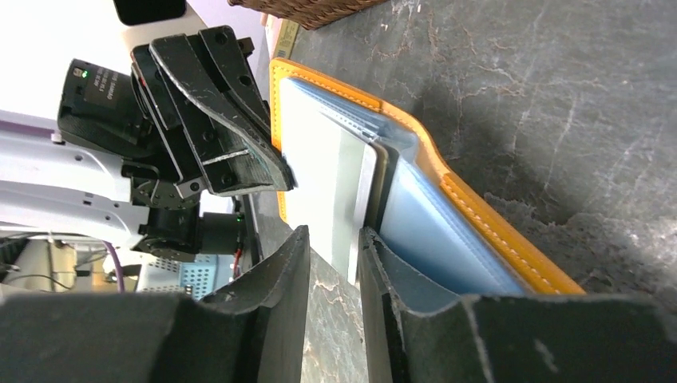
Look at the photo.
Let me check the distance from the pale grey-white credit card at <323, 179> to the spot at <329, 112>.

30 mm

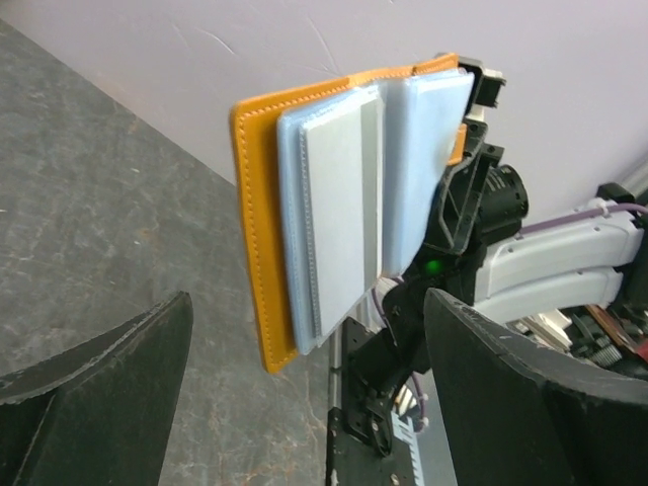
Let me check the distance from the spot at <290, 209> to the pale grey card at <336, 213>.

25 mm

